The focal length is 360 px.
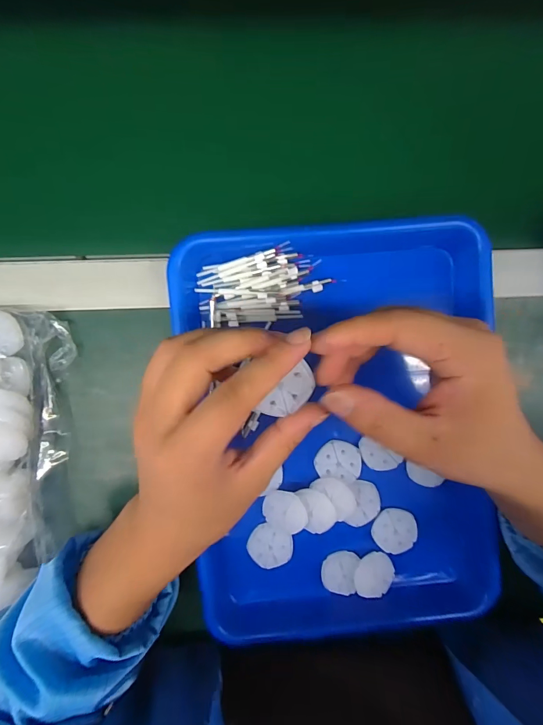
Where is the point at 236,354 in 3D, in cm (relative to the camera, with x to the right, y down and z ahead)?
(-1.8, -0.4, 19.1)

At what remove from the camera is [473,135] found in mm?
693

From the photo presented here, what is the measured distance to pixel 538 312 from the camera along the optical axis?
1.022 feet

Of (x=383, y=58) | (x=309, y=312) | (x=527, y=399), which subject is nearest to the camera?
(x=309, y=312)

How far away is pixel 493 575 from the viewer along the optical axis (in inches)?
11.78

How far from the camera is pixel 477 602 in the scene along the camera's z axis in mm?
300

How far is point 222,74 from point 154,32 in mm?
120

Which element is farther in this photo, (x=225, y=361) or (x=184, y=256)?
(x=184, y=256)

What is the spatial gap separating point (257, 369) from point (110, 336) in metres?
0.200

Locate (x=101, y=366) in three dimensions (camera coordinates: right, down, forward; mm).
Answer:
(-148, 3, 315)

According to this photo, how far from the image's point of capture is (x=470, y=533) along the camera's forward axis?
1.001 ft

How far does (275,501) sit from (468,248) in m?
0.254

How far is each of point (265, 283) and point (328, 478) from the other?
0.169 m

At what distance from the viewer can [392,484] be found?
12.24 inches

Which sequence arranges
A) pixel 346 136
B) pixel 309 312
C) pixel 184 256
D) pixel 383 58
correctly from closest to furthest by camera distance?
pixel 184 256 < pixel 309 312 < pixel 383 58 < pixel 346 136

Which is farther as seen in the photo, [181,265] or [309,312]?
[309,312]

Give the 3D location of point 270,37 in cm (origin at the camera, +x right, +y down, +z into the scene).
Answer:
(-0.3, -56.8, 63.2)

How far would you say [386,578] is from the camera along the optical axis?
0.313 meters

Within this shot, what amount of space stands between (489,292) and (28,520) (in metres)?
0.408

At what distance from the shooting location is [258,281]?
0.955 feet

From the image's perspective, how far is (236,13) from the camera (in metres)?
0.608

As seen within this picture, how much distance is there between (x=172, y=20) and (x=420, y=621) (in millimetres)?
877

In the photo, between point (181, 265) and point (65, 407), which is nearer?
point (181, 265)
